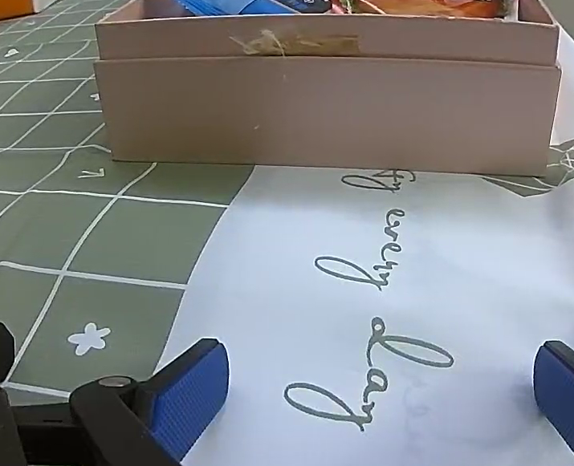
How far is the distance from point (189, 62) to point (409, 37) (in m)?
0.09

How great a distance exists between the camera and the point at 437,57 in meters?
0.22

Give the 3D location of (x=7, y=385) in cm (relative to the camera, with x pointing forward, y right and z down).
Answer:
(16.7, -8.7, 4.7)

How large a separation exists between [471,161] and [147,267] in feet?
0.45

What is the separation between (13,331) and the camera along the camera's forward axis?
0.19 metres

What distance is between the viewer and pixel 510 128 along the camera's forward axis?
0.23 m

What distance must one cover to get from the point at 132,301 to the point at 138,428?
11.6 cm

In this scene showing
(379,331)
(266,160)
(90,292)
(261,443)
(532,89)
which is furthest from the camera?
(266,160)

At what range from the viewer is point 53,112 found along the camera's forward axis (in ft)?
1.11

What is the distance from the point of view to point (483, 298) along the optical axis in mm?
179

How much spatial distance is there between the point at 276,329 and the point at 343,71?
0.11 m

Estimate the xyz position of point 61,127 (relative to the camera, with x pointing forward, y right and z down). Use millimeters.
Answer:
(318, -128, -57)

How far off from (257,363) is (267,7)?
176 millimetres

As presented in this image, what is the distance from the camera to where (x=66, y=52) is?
0.45 meters

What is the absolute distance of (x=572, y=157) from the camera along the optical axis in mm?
241

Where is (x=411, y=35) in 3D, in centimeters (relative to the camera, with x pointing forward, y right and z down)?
(21.9, 4.7, -7.6)

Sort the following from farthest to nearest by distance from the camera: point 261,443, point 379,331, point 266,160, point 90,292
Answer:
point 266,160, point 90,292, point 379,331, point 261,443

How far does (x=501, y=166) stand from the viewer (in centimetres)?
23.9

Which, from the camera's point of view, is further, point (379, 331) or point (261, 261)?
point (261, 261)

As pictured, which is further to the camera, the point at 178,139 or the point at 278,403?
the point at 178,139

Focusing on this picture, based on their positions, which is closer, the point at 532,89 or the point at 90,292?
the point at 90,292

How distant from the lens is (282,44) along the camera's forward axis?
0.757 ft

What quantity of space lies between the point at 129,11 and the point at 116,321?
159mm
